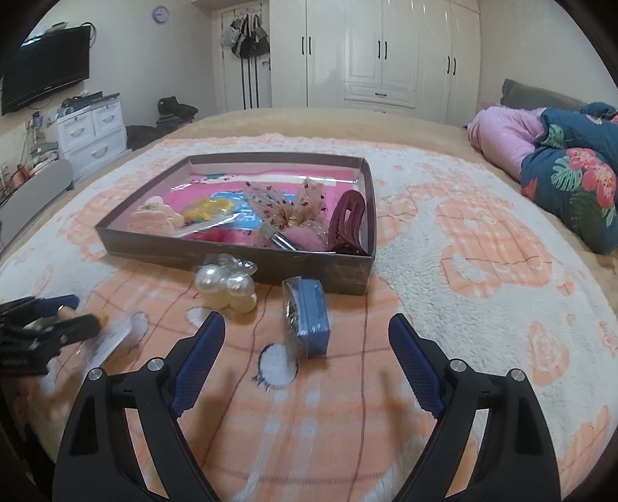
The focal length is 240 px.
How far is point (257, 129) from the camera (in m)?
0.697
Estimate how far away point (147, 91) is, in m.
1.466
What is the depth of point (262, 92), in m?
2.580
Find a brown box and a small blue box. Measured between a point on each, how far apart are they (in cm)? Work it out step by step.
Brown box: pixel (344, 274), depth ≈ 16.5 cm
Small blue box: pixel (308, 328), depth ≈ 12.3 cm
Gap in the image plane ≈ 3.6 cm
Depth gap = 16.5 - 12.3 = 4.2 cm
Straight-line distance = √(gap in the image plane² + depth gap²) = √(3.6² + 4.2²) = 5.5 cm
